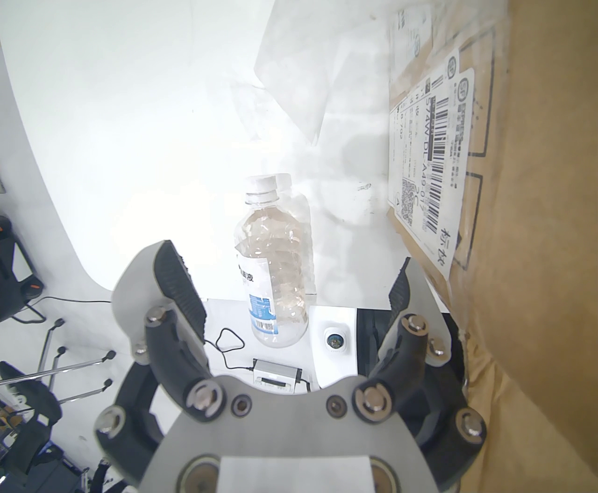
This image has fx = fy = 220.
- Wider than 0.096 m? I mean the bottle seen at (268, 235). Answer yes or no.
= no
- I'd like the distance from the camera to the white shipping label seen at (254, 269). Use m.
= 0.205
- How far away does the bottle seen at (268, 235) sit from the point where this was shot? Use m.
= 0.218
